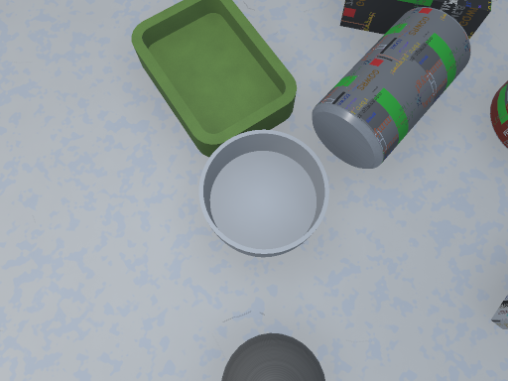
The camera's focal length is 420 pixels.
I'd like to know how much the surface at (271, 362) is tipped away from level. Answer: 34 deg.
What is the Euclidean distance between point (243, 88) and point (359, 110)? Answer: 11.3 cm.
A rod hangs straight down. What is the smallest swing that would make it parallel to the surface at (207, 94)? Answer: 90 deg.
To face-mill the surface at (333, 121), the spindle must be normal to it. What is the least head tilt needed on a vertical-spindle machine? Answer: 90 deg.
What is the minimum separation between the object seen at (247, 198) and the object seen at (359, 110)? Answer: 2.1 cm.
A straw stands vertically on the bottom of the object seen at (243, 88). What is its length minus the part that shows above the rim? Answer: 2.0 cm.
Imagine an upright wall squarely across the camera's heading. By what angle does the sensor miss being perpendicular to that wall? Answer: 18 deg.
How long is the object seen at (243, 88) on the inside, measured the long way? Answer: 11.6 cm.
